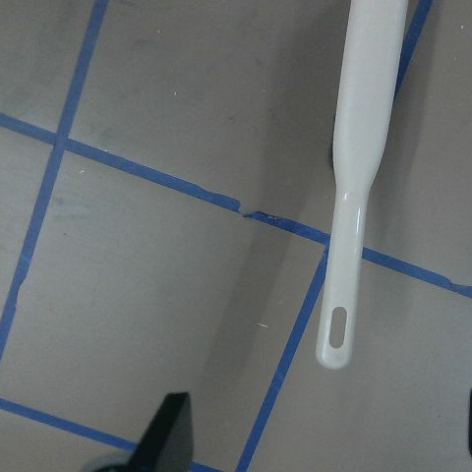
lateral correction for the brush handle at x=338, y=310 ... right
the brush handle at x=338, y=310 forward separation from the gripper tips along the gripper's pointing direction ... 15.1 centimetres
